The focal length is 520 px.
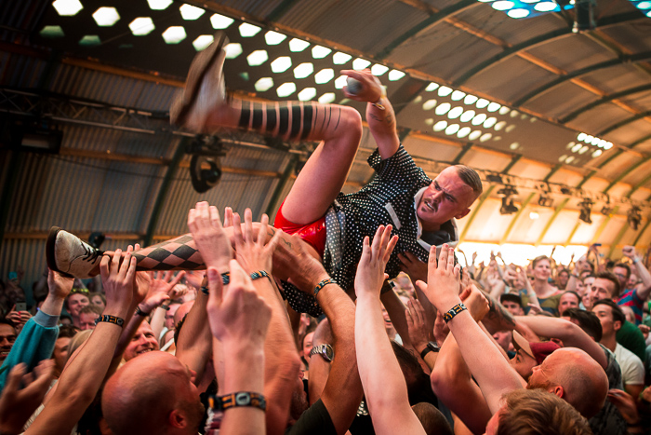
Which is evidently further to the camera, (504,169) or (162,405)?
(504,169)

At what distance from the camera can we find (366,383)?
1455 mm

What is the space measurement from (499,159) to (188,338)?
575 inches

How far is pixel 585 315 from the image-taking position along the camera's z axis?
3223mm

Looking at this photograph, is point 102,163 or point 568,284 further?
point 102,163

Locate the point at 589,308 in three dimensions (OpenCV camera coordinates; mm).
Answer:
(2329, 805, 4609)

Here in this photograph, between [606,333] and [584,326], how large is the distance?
532 mm

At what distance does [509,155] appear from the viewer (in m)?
15.5

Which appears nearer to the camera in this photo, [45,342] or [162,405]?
[162,405]

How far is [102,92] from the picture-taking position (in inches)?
324

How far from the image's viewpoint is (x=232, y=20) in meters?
7.34

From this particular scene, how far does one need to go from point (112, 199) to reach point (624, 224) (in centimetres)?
2083

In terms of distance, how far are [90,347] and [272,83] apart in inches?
297

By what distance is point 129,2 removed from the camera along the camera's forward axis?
6.53 metres

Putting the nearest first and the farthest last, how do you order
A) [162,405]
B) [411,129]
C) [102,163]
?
1. [162,405]
2. [102,163]
3. [411,129]

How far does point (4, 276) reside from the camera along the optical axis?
870cm

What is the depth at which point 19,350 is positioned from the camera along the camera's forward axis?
2088 millimetres

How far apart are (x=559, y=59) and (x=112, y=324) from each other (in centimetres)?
1188

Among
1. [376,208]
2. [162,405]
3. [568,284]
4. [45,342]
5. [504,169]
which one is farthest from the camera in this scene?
[504,169]

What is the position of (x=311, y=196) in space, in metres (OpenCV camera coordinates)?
(-0.07, -0.10, 2.42)

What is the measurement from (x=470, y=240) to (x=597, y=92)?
17.9ft

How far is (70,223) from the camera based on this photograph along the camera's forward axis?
9.26m

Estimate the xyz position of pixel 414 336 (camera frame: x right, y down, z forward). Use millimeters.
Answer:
(428, 574, 2516)
